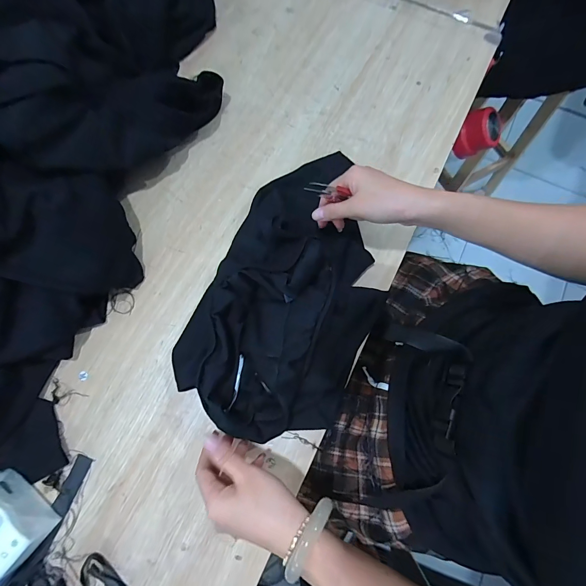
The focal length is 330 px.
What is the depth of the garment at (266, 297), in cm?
41.6
